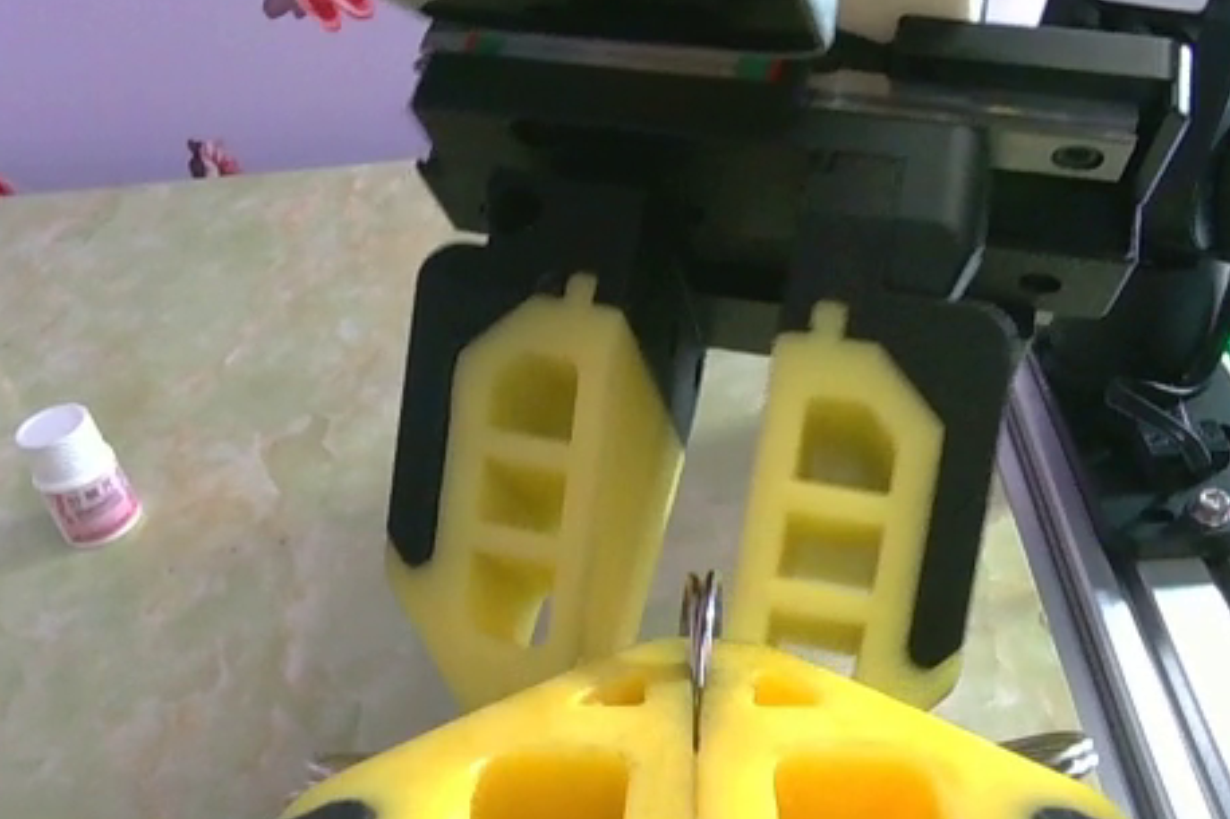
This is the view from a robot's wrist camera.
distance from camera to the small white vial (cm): 38.7
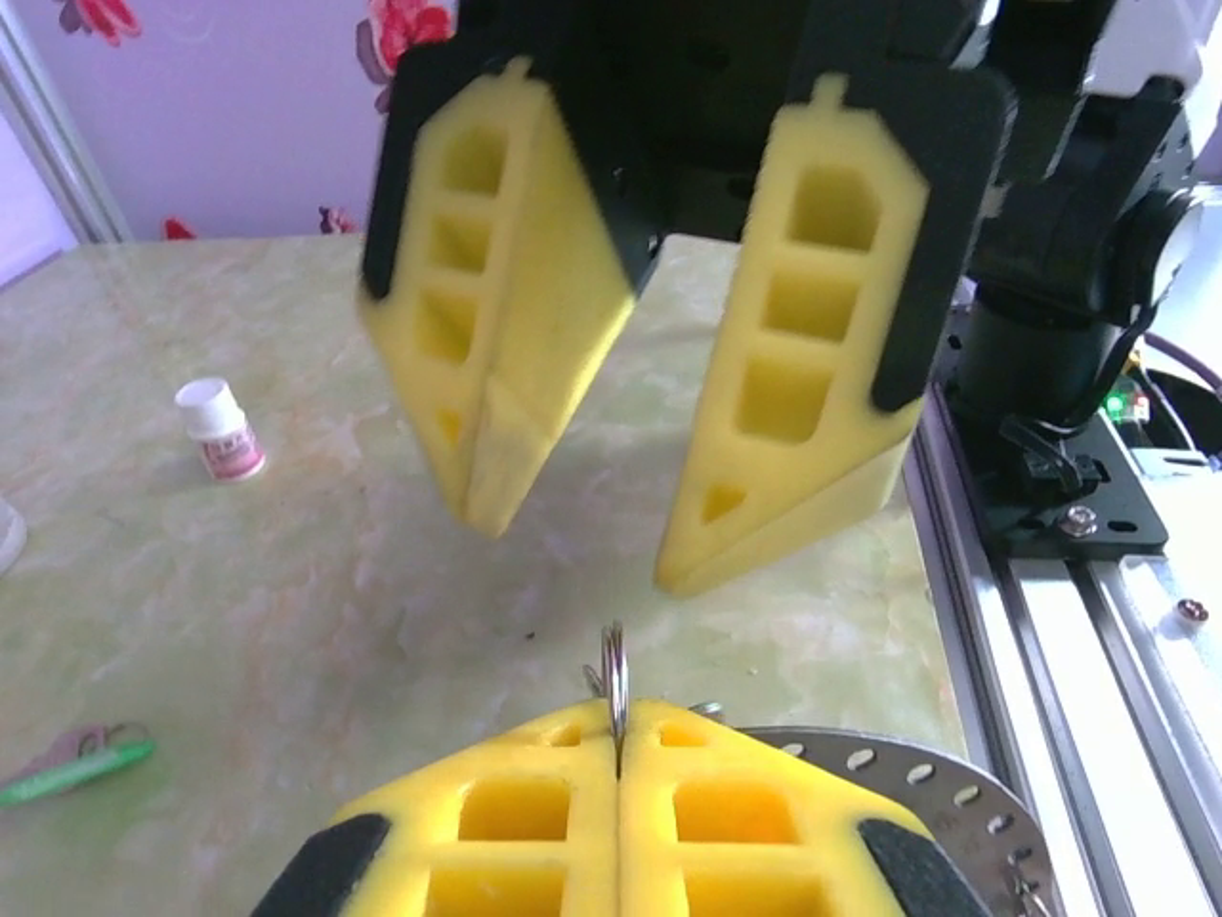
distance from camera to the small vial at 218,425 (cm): 38.1
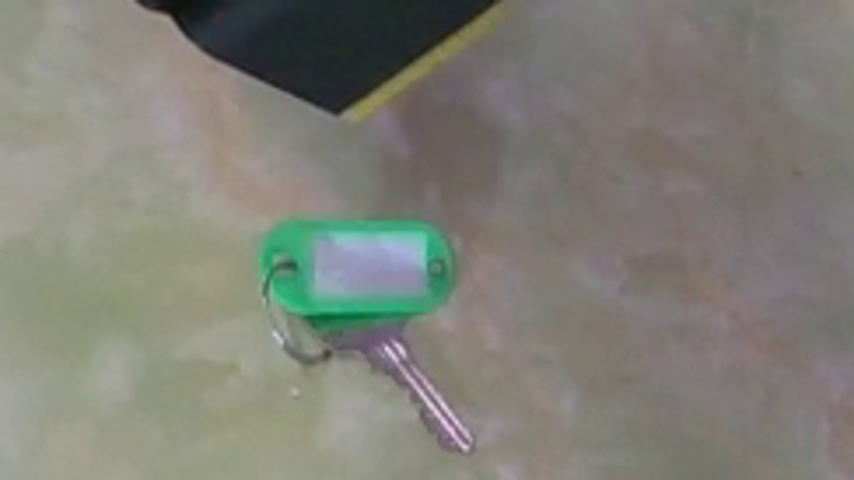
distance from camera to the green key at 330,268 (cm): 30.3
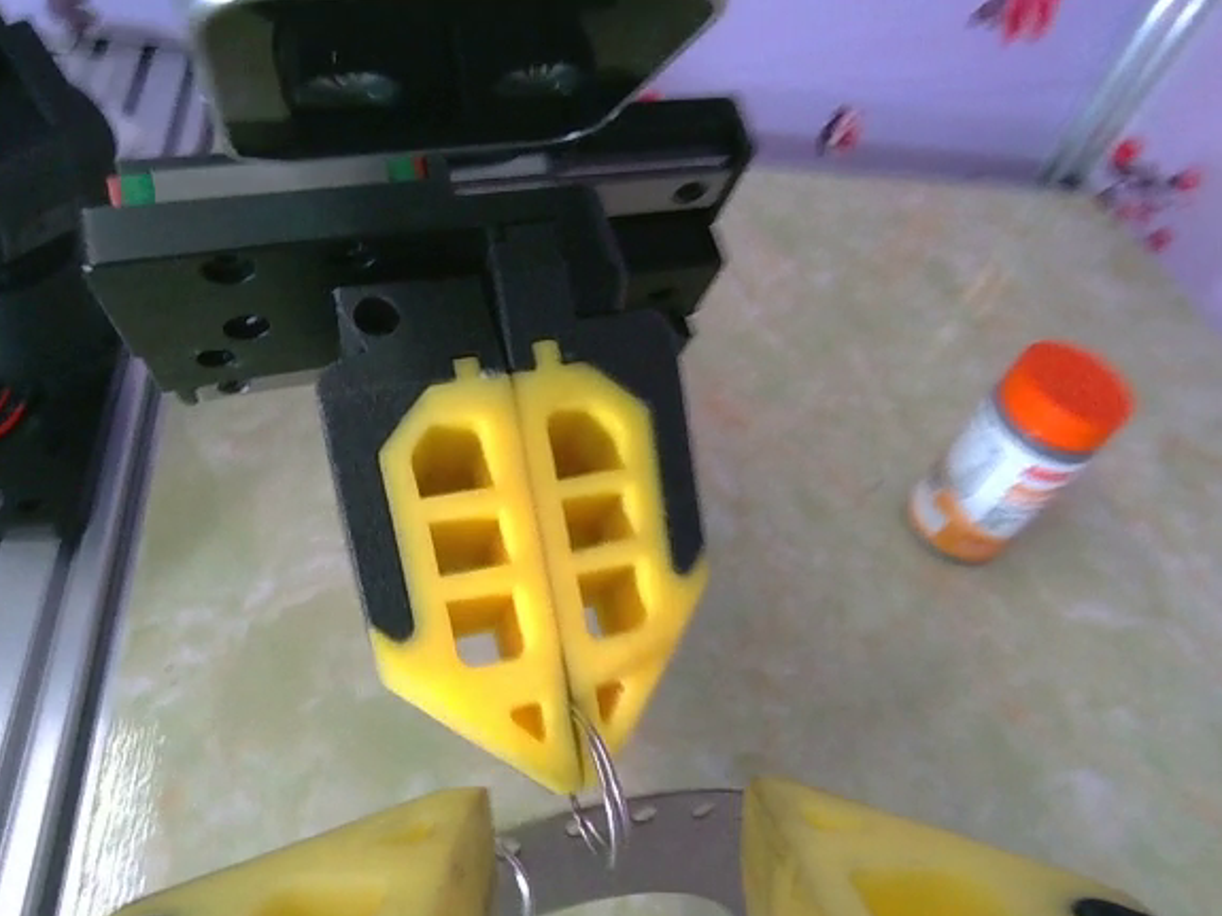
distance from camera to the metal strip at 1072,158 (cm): 75.6
